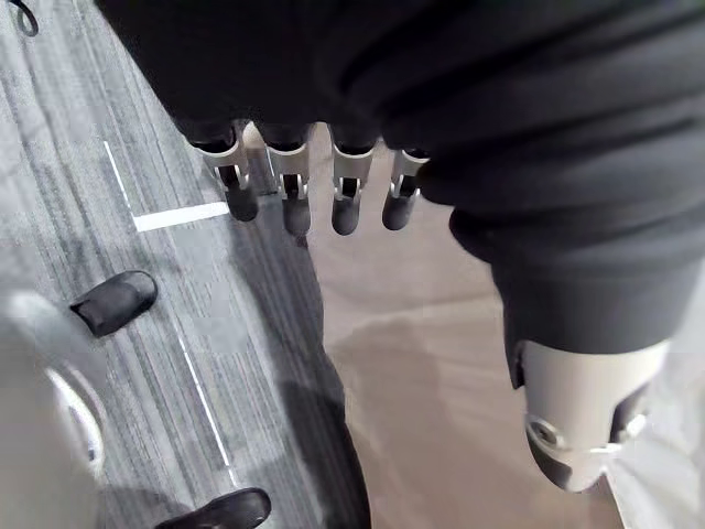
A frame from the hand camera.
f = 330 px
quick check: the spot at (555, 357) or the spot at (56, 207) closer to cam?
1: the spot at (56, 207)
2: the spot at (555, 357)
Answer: 2
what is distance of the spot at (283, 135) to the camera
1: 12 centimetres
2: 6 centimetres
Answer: 1
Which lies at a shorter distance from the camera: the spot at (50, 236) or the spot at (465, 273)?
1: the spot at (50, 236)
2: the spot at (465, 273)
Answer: 2
